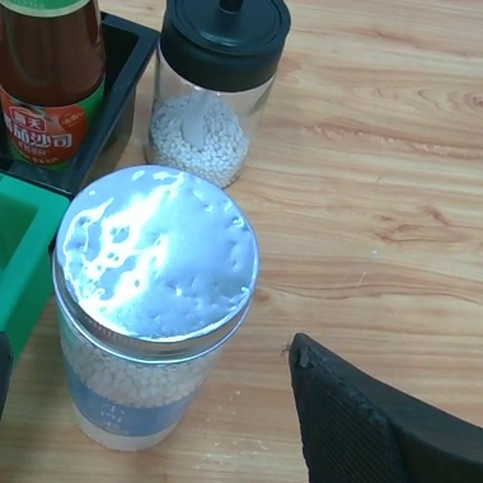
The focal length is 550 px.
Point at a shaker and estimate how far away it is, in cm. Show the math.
Position in the image: (228, 13)
Opposite edges: (156, 56), (269, 91)
Size in the image = √((269 − 156)² + (91 − 56)²) = 118 px
Actual size ≈ 6.0 cm
Depth = focal length × actual size ÷ size in the image = 550 × 6.0 ÷ 118 = 28.0 cm
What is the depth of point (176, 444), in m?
0.274
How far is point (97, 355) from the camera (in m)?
0.155
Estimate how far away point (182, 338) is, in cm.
14.1
